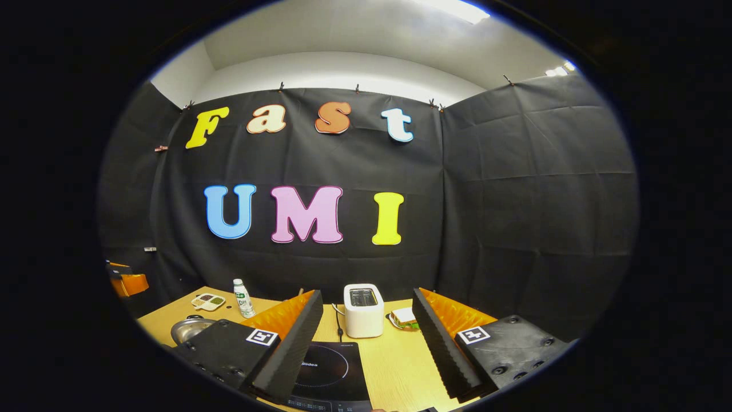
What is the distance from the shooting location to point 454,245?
1.050 meters

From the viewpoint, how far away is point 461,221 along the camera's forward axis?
104.1cm

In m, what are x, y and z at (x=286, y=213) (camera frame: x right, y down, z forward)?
(-0.406, 0.017, 0.890)

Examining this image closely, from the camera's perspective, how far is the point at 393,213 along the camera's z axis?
3.416 feet

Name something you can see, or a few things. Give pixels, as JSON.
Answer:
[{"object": "bare induction cooktop", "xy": [331, 369]}]

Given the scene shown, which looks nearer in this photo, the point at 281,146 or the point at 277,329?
the point at 277,329

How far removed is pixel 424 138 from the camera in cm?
114.8

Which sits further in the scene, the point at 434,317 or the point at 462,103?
the point at 462,103

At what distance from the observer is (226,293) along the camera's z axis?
67.0cm

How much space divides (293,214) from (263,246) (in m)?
0.258

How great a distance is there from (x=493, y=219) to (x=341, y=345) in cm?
95.9

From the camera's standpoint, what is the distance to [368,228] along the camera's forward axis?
0.997 m

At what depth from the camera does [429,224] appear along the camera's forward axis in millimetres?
1103

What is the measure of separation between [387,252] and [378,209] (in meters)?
0.282

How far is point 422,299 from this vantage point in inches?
4.68

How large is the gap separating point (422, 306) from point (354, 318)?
49.7 centimetres

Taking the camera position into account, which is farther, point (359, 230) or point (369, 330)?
point (359, 230)

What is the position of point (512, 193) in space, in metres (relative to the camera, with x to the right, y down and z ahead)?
(0.751, -0.099, 0.709)
